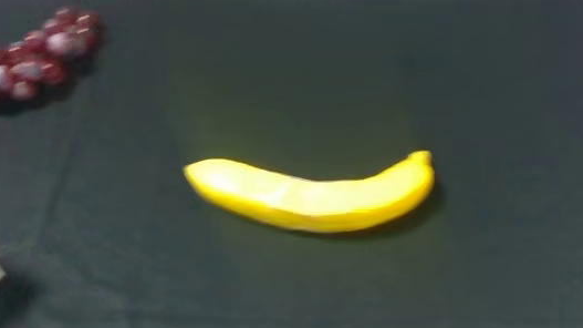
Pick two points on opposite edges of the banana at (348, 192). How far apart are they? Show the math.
True size ≈ 17.5 cm
Opposite edges: (202, 198), (430, 189)
Size in pixels = √((430 − 202)² + (198 − 189)²) = 228 px
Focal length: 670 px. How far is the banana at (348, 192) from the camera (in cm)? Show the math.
Depth = focal length × true size ÷ size in pixels = 670 × 17.5 ÷ 228 = 51.4 cm
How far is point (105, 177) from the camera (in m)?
0.538
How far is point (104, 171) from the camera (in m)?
0.543
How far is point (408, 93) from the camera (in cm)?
59.3
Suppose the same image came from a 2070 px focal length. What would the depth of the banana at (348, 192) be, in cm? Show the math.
Depth = focal length × true size ÷ size in pixels = 2070 × 17.5 ÷ 228 = 158.9 cm
